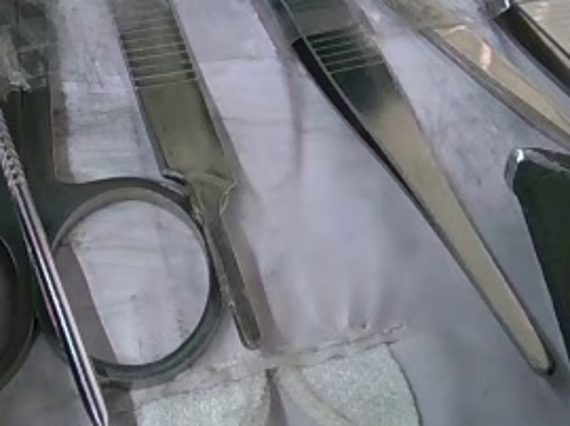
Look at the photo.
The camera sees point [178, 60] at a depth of 126 millimetres.
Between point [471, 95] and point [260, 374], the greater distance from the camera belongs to point [471, 95].
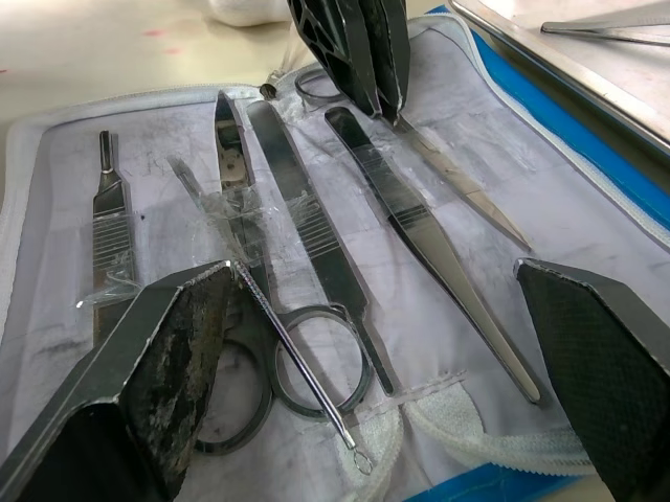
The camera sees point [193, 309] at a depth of 78 millimetres.
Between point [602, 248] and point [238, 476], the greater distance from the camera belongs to point [602, 248].
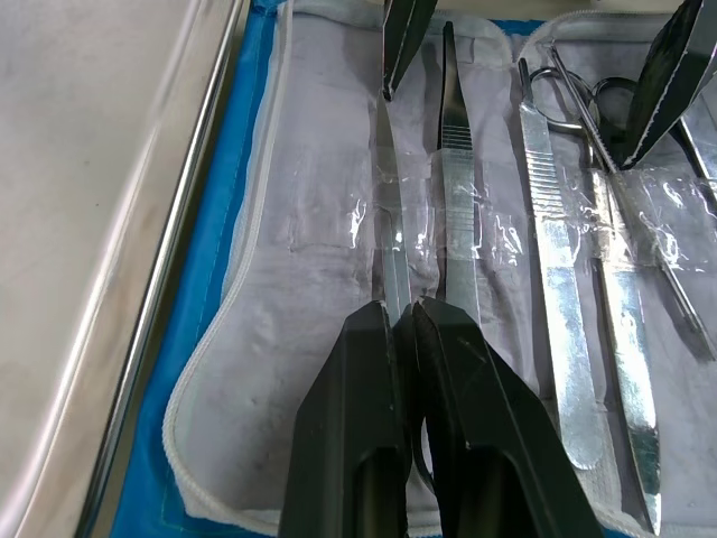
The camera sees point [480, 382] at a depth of 65 millimetres.
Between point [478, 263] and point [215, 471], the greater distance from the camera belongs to point [478, 263].
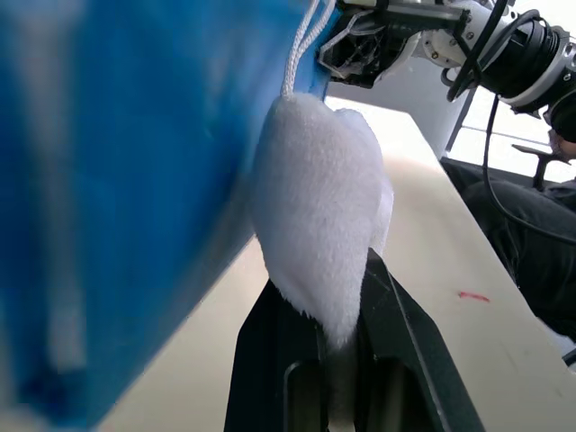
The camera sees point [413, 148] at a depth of 504 millimetres.
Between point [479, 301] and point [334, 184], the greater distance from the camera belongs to point [479, 301].
